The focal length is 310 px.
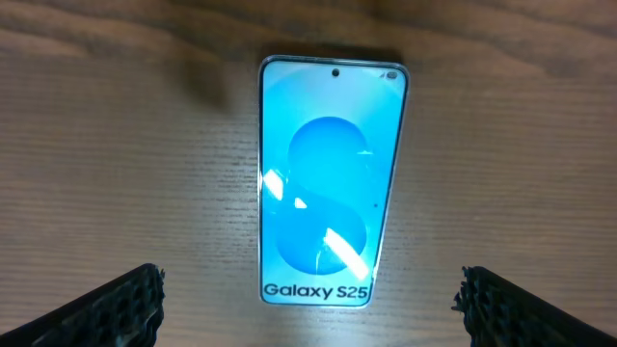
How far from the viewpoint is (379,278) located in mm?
200

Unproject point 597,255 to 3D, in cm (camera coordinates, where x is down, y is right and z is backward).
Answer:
(5.4, 18.7, -20.3)

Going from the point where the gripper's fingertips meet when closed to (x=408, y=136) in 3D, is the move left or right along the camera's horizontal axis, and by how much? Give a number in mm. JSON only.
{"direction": "right", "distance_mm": 52}

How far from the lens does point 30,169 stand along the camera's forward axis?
161 mm

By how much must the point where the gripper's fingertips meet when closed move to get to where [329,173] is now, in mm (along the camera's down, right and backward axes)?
(-34, 10, -65)

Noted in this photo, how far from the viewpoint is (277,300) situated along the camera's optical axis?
0.633 ft

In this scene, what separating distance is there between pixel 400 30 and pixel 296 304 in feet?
0.54

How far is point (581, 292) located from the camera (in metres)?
0.21

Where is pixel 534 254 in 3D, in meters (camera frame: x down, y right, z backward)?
(0.052, 0.144, -0.200)

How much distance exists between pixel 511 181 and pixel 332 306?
0.13m

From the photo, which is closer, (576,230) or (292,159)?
(292,159)

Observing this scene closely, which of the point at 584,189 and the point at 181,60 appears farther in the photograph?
the point at 584,189

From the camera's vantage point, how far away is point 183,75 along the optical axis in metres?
0.15

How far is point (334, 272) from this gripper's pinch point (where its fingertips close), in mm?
94

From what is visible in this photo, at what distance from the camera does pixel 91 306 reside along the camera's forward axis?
0.07 m

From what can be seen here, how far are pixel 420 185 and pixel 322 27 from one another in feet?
0.32

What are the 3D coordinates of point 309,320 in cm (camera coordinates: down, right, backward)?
(9.9, -0.1, -21.2)

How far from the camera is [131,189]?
6.61 inches

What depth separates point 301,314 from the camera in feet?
0.69

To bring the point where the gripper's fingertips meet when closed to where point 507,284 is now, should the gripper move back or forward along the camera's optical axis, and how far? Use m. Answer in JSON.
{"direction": "back", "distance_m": 0.017}

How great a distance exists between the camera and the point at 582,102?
0.16m

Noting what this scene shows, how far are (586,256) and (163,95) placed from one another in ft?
0.89

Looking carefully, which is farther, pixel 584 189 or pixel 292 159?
pixel 584 189

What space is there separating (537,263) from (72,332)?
24.2cm

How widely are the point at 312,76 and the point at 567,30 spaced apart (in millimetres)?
124
